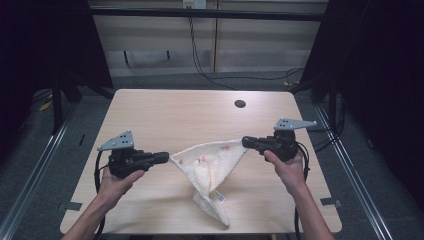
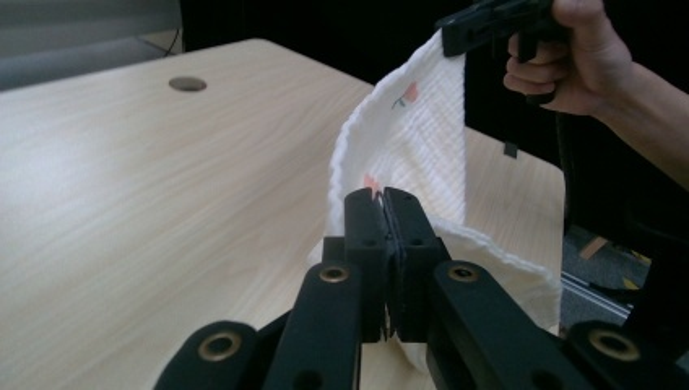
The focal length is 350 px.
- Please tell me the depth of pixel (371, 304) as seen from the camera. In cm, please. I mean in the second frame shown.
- 7.7 cm
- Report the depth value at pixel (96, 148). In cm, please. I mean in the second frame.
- 34.8 cm
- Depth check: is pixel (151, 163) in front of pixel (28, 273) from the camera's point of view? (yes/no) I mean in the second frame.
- no
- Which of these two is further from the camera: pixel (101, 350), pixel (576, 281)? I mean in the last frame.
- pixel (576, 281)
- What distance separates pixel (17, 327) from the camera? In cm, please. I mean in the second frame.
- 21.3 cm
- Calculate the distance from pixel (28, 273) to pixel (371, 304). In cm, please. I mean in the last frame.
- 27.5 cm
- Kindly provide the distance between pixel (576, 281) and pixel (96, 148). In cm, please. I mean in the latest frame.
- 148.2 cm
